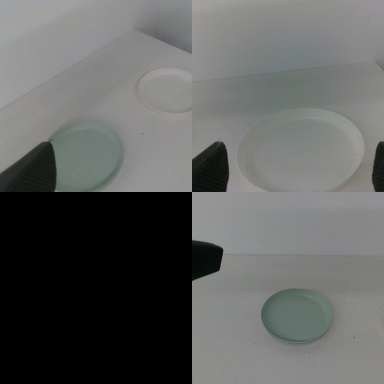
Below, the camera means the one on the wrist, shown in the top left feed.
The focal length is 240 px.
Prompt: What distance separates the mint bowl at pixel <88, 154> from the point at <12, 42>? Reply in plain English.
Response: A string stretched from the mint bowl at pixel <88, 154> to the point at <12, 42> would measure 33.5 cm.

Prompt: Find the distance between the point at <41, 24> and the point at <169, 61>. Reply in plain English.
Response: The vector from the point at <41, 24> to the point at <169, 61> has a length of 41.0 cm.

Prompt: Could you estimate how far the point at <12, 42> is from the camera? Reply in plain English.
Response: The z-distance from the camera to the point at <12, 42> is 62.8 cm.

Prompt: How far back from the lens is the point at <69, 41>? Reply in plain English.
Response: From where the picture was taken, the point at <69, 41> is about 76.1 cm away.

